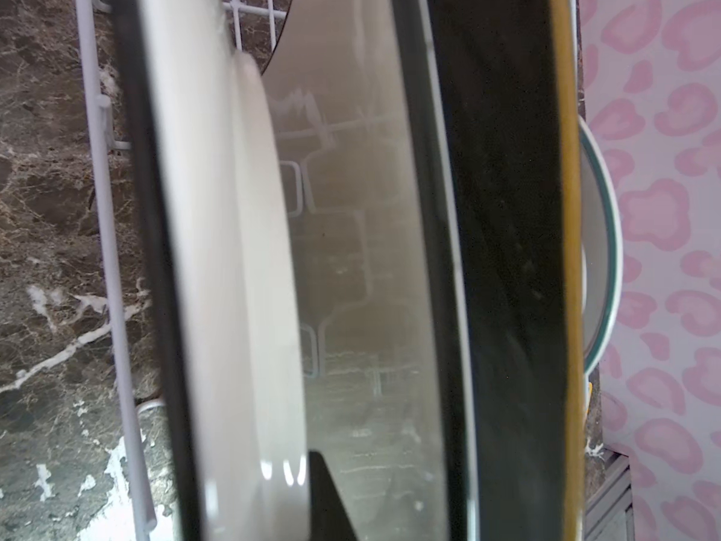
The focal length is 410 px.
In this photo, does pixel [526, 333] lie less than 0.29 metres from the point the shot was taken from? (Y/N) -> Y
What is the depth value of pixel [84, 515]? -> 0.219 metres
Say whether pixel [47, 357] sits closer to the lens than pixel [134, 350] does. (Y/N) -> Y
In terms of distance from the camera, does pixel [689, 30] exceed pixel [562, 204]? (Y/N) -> Y
